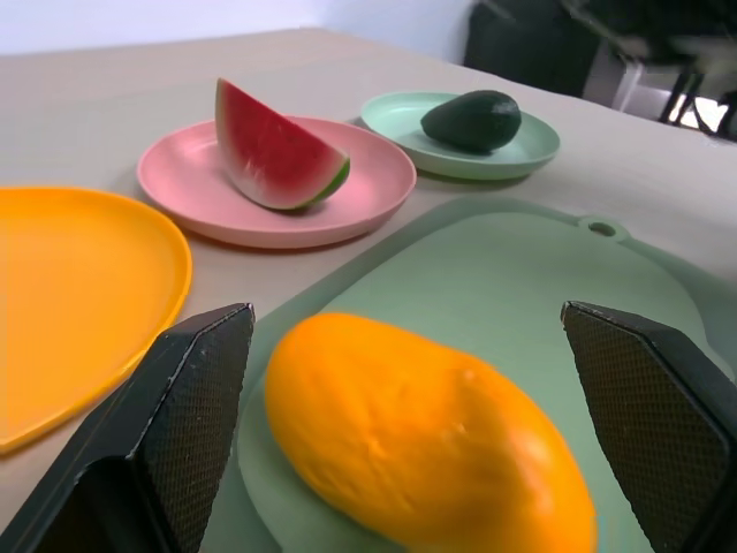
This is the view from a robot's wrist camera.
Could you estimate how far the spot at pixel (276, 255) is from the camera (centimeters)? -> 27 cm
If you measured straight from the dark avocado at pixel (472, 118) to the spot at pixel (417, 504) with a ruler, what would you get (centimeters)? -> 35 cm
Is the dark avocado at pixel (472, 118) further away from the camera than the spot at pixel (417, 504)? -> yep
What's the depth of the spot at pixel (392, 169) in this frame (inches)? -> 14 in
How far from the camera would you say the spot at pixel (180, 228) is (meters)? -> 0.28 m
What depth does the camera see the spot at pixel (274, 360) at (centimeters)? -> 14 cm
